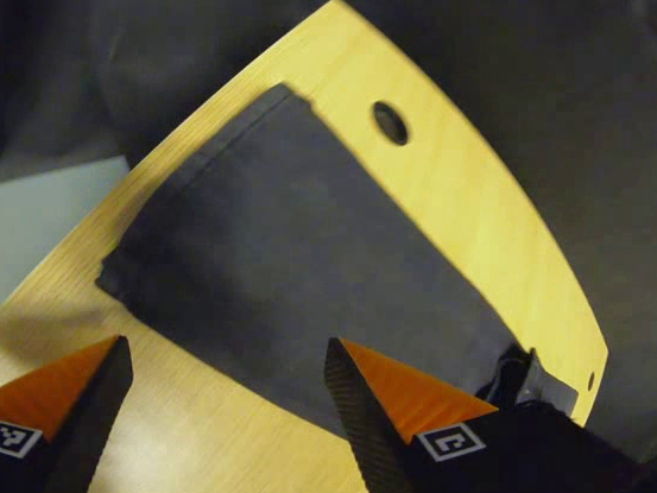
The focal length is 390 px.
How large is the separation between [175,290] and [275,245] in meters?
0.074

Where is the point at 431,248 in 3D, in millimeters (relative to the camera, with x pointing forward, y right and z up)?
(337, 94, -5)

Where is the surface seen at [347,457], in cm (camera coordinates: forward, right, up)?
(24.2, 2.5, -17.7)

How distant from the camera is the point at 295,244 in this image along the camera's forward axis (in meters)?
0.255

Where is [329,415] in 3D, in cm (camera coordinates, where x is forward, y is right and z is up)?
(23.9, 0.8, -13.1)

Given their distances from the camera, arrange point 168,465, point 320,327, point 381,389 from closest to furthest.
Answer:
1. point 381,389
2. point 168,465
3. point 320,327

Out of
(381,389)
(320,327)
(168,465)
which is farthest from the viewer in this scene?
(320,327)

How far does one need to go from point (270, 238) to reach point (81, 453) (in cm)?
18.7

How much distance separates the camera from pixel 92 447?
0.084 meters

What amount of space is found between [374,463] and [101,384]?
89 millimetres

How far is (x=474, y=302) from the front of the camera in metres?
0.358

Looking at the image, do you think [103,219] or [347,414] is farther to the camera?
[103,219]

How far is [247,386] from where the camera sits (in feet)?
0.702

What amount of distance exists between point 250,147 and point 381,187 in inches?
4.81

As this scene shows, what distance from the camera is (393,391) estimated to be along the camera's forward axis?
0.379 feet

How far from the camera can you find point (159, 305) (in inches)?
7.64

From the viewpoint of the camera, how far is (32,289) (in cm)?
15.3

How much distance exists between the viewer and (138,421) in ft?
0.565

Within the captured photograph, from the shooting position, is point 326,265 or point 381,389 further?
point 326,265

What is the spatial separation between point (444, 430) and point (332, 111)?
0.948 ft

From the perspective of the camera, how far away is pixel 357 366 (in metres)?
0.133

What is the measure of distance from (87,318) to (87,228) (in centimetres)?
5.8
